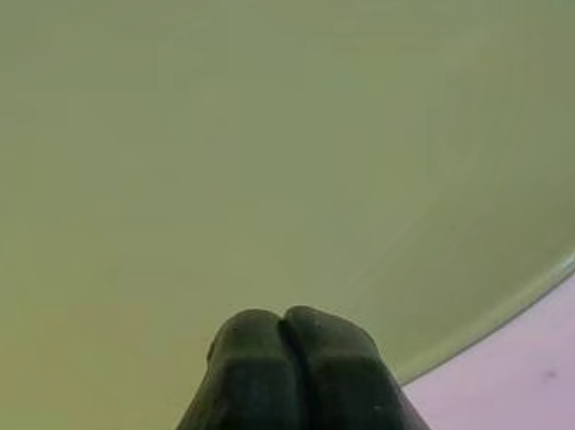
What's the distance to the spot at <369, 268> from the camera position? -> 0.109 m.
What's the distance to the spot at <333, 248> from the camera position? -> 0.115 m.
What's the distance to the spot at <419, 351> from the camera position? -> 0.096 m.
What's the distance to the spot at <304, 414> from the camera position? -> 0.067 m.
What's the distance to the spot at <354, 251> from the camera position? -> 0.113 m.
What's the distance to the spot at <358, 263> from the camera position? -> 0.111 m.
